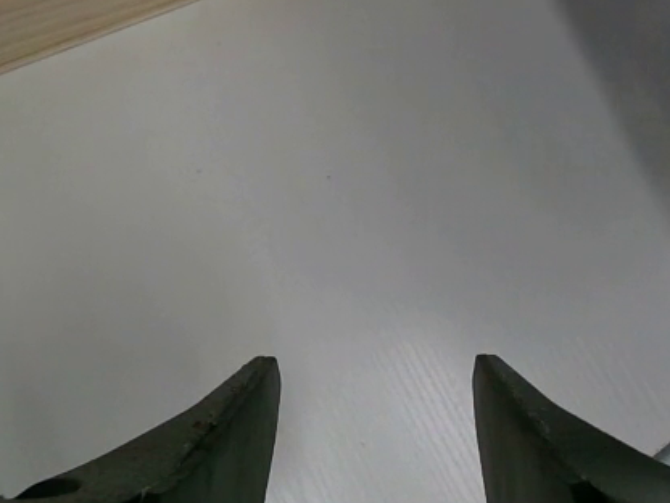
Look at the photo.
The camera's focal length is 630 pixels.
Prompt: The spot at pixel (627,202) — depth? Use meters.
Response: It's about 0.397 m away.

Prompt: How far into the scene is the spot at pixel (50,452), counting from the camera? Use meters.
Response: About 0.285 m.

Prompt: Is the separation between the spot at pixel (140,108) and the camera under 0.7 m?
Response: Yes

Prompt: Estimate how far from the lens the spot at pixel (390,229) is. Use meters.
Response: Looks like 0.350 m.

